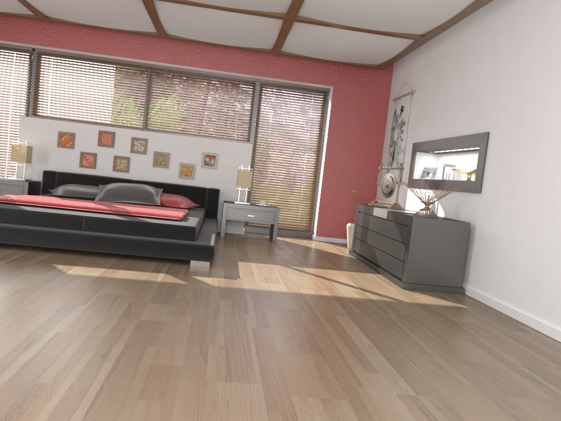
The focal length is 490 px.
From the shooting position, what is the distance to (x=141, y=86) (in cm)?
644

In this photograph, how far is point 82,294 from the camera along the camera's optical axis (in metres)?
2.83

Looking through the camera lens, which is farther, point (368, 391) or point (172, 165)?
point (172, 165)

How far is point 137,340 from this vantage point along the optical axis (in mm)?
2188

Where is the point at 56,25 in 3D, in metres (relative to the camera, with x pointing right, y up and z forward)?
(-2.80, 2.31, 6.08)

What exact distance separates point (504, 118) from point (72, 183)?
15.9 feet

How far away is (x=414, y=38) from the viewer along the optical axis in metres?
4.93

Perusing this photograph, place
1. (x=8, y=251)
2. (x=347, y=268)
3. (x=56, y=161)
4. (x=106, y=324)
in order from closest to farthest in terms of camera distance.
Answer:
(x=106, y=324) → (x=8, y=251) → (x=347, y=268) → (x=56, y=161)

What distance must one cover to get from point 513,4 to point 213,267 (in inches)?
127

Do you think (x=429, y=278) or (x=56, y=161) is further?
(x=56, y=161)

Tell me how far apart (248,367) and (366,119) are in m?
5.16

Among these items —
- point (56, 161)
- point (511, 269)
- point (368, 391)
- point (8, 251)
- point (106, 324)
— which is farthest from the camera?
point (56, 161)

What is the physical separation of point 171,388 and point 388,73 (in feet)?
19.0

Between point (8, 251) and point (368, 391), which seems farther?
point (8, 251)

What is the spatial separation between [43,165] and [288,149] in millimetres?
3163

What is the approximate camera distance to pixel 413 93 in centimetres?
579

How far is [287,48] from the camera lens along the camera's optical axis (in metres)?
5.92

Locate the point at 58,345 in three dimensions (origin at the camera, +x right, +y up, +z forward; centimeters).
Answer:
(-93, -56, 203)

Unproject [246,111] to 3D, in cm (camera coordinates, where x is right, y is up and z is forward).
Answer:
(-47, 136, 663)

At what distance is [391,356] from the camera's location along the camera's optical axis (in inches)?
92.8

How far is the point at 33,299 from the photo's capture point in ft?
8.59

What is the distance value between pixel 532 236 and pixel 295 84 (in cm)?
410

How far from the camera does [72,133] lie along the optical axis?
6.10m
